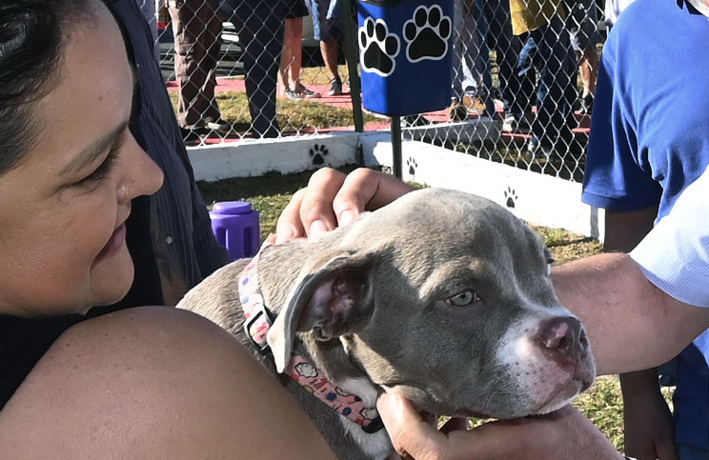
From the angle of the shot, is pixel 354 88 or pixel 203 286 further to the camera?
pixel 354 88

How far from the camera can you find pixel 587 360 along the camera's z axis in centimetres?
270

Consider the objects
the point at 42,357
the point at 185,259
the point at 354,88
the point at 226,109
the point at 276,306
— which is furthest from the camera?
the point at 226,109

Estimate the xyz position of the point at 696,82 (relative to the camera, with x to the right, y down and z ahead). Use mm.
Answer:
(978, -422, 3626)

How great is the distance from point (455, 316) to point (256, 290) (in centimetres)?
45

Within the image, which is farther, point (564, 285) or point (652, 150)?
point (652, 150)

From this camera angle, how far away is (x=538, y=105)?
10.9 metres

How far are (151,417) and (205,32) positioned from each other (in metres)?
10.7

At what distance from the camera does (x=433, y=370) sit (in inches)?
111

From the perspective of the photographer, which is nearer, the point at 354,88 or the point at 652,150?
the point at 652,150

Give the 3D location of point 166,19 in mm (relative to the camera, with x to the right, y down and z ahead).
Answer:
(-2256, -2535, 15627)

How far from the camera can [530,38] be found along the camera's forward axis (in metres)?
11.1

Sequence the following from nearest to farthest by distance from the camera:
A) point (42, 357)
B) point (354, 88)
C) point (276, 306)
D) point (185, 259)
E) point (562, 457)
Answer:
point (42, 357)
point (562, 457)
point (276, 306)
point (185, 259)
point (354, 88)

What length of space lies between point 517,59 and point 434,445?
9.49m

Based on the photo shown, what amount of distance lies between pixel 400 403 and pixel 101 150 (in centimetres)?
92

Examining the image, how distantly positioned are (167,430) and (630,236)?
266 centimetres

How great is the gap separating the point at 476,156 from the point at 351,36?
1.48 metres

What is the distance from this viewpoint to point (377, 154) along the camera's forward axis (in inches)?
425

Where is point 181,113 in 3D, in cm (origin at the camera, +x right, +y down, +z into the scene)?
(-162, -110, 1228)

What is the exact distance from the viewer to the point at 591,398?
6209 mm

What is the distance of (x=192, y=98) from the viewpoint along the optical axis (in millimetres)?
12115

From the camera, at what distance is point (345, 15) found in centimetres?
1077

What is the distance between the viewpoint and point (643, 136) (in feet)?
12.5
